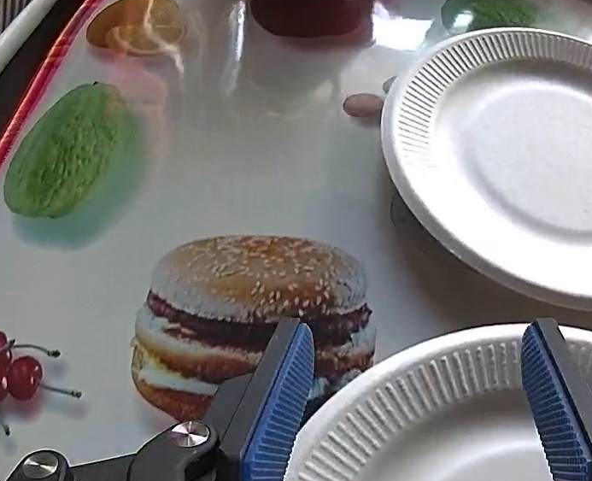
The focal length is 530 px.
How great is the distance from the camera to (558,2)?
0.313m

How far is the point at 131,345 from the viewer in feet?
0.654

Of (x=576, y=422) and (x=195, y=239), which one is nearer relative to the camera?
(x=576, y=422)

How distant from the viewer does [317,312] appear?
0.661 ft

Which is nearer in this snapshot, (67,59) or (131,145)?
(131,145)

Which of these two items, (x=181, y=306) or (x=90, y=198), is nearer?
(x=181, y=306)

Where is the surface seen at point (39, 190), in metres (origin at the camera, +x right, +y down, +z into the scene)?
(-0.132, -0.022, 0.244)

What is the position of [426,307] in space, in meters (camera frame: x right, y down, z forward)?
(0.050, 0.026, 0.198)

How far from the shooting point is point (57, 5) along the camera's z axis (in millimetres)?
403

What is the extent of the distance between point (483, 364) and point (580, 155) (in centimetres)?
12.5

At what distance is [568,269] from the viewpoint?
18.8 centimetres

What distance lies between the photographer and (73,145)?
0.259m

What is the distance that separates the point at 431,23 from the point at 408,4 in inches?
0.99

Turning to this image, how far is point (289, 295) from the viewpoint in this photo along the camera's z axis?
0.207m

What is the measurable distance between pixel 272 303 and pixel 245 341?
0.019 meters

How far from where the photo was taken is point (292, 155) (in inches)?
9.64

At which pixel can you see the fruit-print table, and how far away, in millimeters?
(212, 138), 255 millimeters

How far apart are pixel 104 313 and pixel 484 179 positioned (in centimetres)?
17.4
